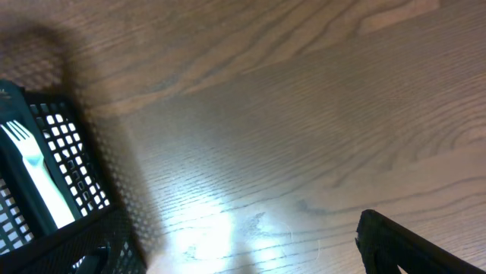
(1) With 90 millimeters more along my pointing direction, would I still be short of the white plastic fork?
Solution: yes
(2) How much do the fingers need to go left or right to get in line with the white plastic fork?
Solution: 254 millimeters left
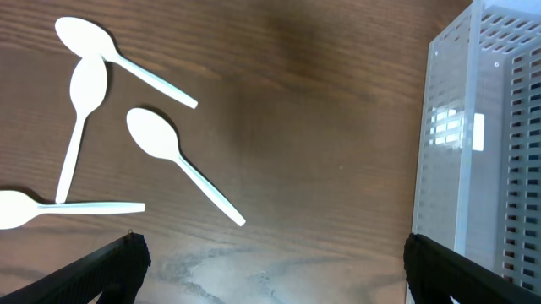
(3) With 200 millimeters more along my pointing direction, would I still be short of the white plastic utensil near (21,209)?
Solution: no
(4) How much do the fingers need to go left or right to get in line with the white spoon near (153,133)?
Solution: 129 millimeters left
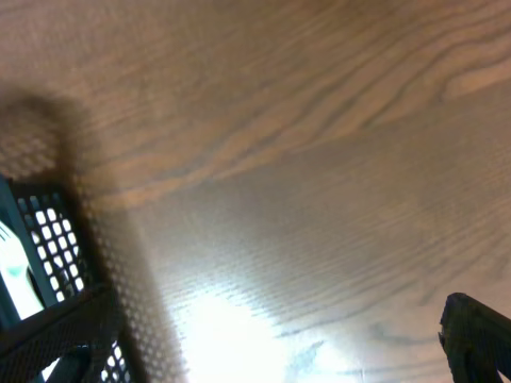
(5) With 78 millimeters more along my pointing direction, would I still be short of the white plastic fork near (2,240)?
Solution: yes
(6) How much do the fingers need to go left or right to get in line with the white plastic fork near (2,240)?
Solution: 242 millimeters left
